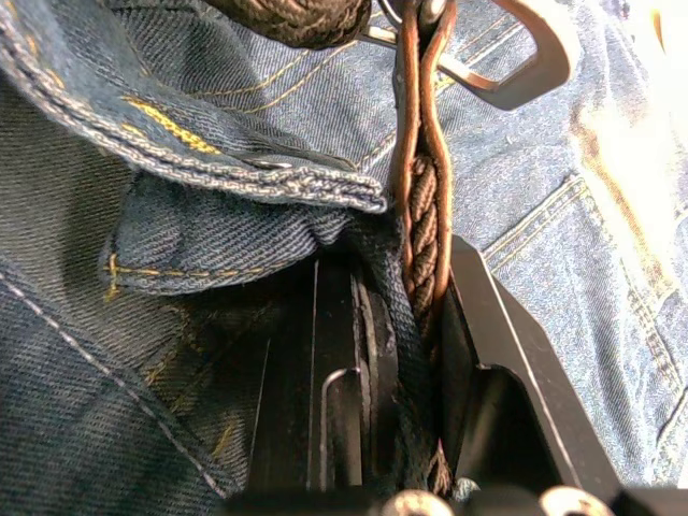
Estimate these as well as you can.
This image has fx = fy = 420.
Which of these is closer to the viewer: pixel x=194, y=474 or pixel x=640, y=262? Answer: pixel x=194, y=474
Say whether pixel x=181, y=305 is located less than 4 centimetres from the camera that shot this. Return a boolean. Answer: false
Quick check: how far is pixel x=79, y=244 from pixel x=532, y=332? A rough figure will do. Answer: approx. 9 centimetres
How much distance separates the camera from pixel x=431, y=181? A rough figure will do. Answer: approx. 7 centimetres
